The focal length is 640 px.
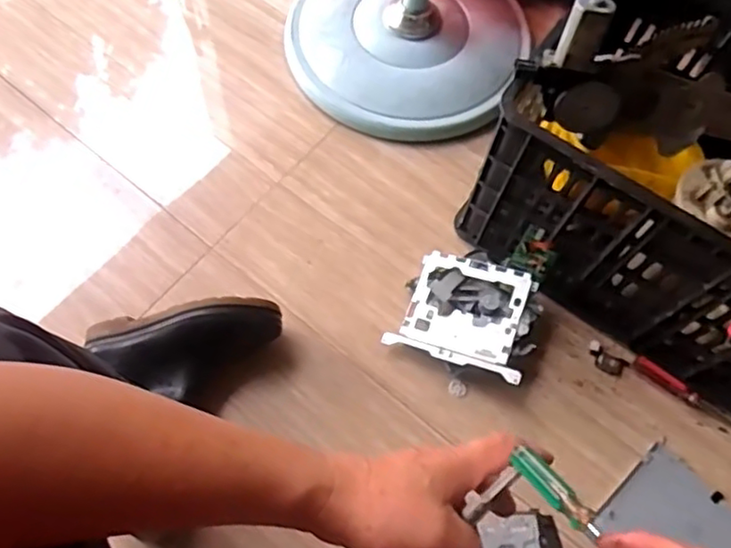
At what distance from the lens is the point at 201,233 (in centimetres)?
89.4

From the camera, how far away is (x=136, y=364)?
73.8 centimetres

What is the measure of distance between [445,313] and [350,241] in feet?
0.565

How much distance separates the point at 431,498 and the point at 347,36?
0.866 meters

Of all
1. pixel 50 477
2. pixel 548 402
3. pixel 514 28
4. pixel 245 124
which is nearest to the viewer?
pixel 50 477

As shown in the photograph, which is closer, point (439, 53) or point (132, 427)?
point (132, 427)

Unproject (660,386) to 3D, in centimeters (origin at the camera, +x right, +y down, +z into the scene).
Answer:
(37.9, 14.4, 86.4)

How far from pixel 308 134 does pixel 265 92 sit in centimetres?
11.0

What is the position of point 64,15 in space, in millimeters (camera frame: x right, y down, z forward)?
(-540, -464, 1106)

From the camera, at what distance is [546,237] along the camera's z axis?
31.86 inches

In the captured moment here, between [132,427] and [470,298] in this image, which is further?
[470,298]

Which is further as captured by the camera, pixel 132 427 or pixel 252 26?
pixel 252 26

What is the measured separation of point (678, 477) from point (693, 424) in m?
0.072

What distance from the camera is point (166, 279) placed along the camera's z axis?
0.864 metres

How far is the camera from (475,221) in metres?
0.904

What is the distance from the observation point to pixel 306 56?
3.386 ft

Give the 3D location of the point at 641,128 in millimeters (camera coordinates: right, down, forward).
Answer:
(308, -164, 741)

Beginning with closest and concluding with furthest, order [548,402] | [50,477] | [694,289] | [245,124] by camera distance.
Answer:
1. [50,477]
2. [694,289]
3. [548,402]
4. [245,124]

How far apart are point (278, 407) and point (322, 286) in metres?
0.175

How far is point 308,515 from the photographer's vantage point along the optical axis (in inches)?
13.36

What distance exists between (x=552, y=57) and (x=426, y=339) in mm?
360

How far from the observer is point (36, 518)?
11.18 inches

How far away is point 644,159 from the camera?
95.2 cm
